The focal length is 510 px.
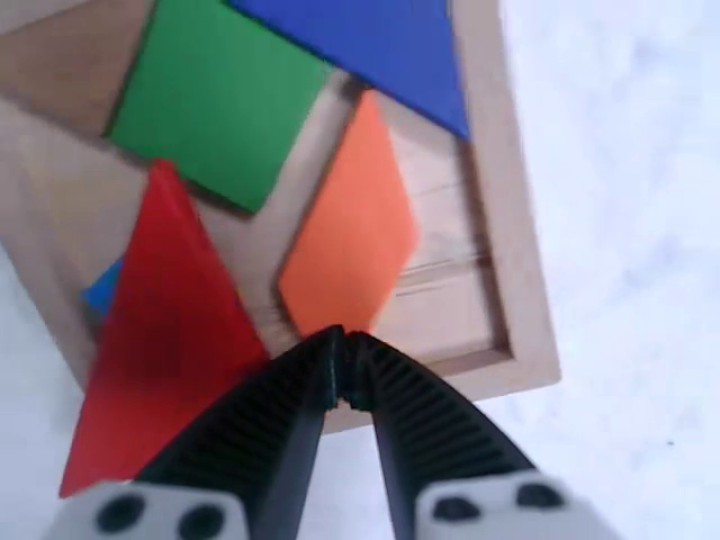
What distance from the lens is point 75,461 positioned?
0.135 metres

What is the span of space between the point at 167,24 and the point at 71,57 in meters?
0.024

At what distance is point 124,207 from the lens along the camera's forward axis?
0.414ft

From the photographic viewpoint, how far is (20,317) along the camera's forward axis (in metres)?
0.139

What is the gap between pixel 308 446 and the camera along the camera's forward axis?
0.107 m

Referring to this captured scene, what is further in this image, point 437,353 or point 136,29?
point 437,353

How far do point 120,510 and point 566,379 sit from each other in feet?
0.359

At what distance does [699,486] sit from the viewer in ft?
0.476

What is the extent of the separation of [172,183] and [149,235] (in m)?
0.013

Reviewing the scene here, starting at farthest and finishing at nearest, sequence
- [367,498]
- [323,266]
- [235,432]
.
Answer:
[367,498], [323,266], [235,432]

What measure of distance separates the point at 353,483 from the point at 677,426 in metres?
0.092

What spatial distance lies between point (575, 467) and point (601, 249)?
0.065 meters

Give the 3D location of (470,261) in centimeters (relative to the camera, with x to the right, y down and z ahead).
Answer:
(2.5, -0.2, 12.7)

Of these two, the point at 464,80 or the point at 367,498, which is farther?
the point at 367,498

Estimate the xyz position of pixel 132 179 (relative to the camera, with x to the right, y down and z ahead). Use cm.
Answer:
(-5.8, -2.2, 12.4)

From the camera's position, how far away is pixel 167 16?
0.339 feet

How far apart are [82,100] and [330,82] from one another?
2.15 inches

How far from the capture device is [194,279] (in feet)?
0.380

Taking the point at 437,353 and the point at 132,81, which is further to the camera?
the point at 437,353

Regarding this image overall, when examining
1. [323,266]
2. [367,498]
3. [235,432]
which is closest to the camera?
[235,432]

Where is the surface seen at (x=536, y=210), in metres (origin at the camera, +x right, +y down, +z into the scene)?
(0.040, -0.014, 0.123)

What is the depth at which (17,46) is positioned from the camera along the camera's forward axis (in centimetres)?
10.9

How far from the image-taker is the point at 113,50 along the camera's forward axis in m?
0.109
